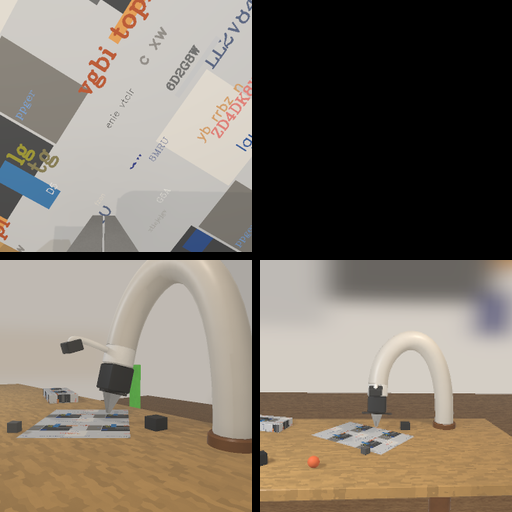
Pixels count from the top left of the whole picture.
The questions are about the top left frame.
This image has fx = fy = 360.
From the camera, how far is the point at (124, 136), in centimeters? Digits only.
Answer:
16.6
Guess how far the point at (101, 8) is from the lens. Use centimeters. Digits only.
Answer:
15.0
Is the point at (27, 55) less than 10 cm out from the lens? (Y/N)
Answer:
N
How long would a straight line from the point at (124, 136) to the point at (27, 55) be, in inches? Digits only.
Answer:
2.2
